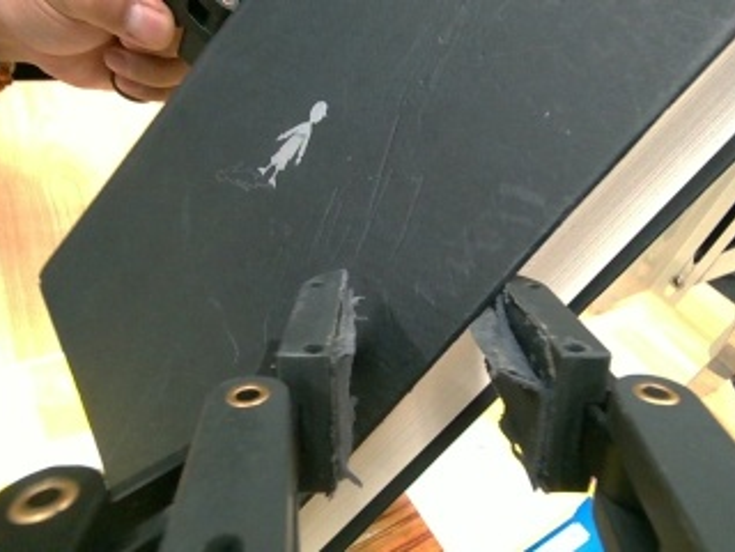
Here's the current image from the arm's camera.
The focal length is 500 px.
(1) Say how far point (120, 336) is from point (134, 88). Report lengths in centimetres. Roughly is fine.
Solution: around 15 centimetres
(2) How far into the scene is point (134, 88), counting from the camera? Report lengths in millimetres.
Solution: around 258 millimetres
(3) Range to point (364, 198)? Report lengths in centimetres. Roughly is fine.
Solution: around 14 centimetres
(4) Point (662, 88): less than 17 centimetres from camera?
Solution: yes
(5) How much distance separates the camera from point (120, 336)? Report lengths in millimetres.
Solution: around 177 millimetres
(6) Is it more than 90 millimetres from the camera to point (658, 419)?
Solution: no
